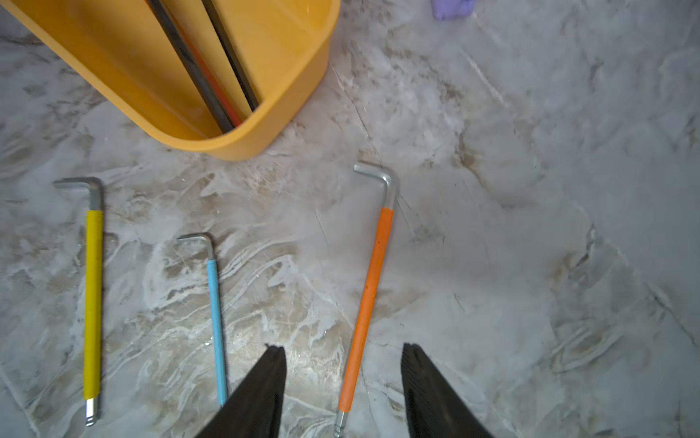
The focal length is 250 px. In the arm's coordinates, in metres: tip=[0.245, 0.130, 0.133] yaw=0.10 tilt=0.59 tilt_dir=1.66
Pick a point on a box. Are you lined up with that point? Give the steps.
Box: at (288, 87)
Spot straight below the gripper: (344, 299)
Gap right in the image ≈ -0.038 m
Gap up in the image ≈ 0.134 m
Image right, in the arm's axes = (cos(yaw), sin(yaw)) = (cos(0.10), sin(0.10)) = (0.995, 0.100)
Image up, in the arm's axes = (-sin(yaw), cos(yaw)) = (-0.100, 0.995)
Move = gap right * image right + gap up * image up = -0.038 * (0.995, 0.100) + 0.134 * (-0.100, 0.995) = (-0.051, 0.130) m
Target = tip + move = (0.245, 0.130) + (-0.051, 0.130) = (0.194, 0.260) m
Length of the move = sqrt((-0.051)^2 + 0.130^2) = 0.140 m
Lined up (within 0.02 m)? 0.140 >= 0.02, so no
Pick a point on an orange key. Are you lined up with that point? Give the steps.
Orange key: at (369, 292)
Spot straight below the gripper: (344, 299)
Gap right in the image ≈ 0.021 m
Gap up in the image ≈ 0.008 m
Image right, in the arm's axes = (cos(yaw), sin(yaw)) = (cos(0.10), sin(0.10)) = (0.995, 0.100)
Image up, in the arm's axes = (-sin(yaw), cos(yaw)) = (-0.100, 0.995)
Move = gap right * image right + gap up * image up = 0.021 * (0.995, 0.100) + 0.008 * (-0.100, 0.995) = (0.020, 0.010) m
Target = tip + move = (0.245, 0.130) + (0.020, 0.010) = (0.265, 0.140) m
Length of the move = sqrt(0.020^2 + 0.010^2) = 0.022 m
Lined up (within 0.02 m)? 0.022 >= 0.02, so no
